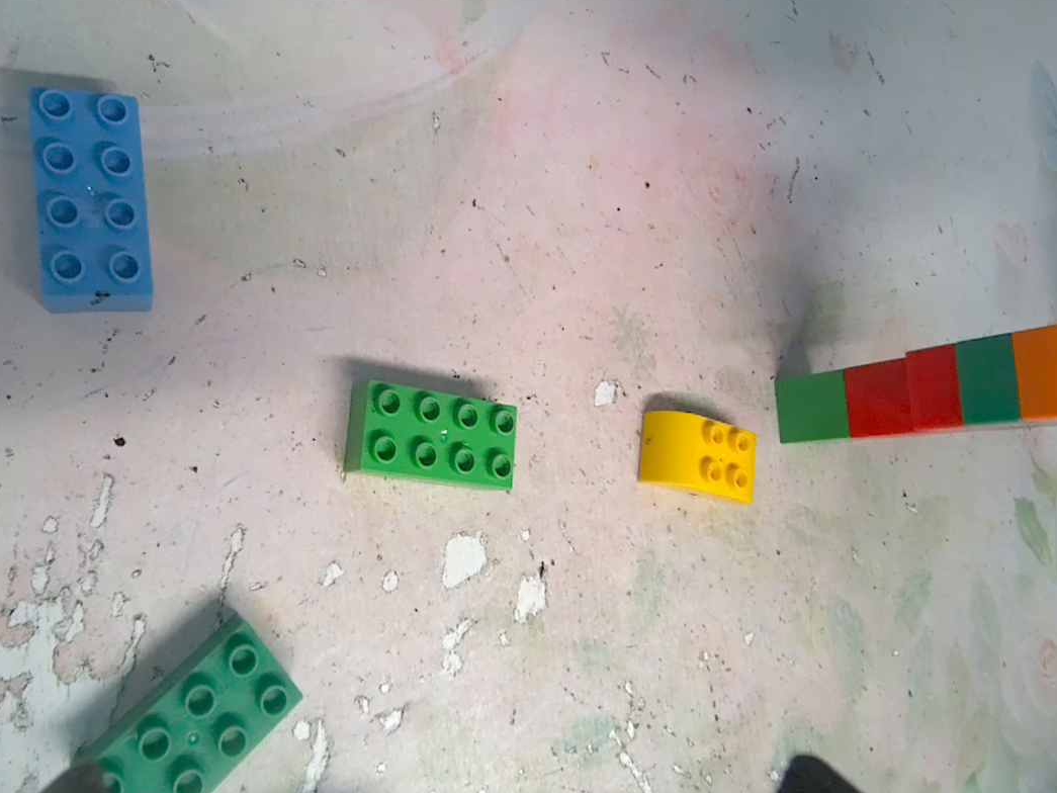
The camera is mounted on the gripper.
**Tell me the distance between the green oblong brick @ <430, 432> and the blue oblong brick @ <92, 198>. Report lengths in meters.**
0.134

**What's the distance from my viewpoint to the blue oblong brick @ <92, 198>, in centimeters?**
21.5

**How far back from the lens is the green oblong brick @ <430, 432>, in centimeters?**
25.4

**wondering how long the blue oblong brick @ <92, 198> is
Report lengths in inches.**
2.6

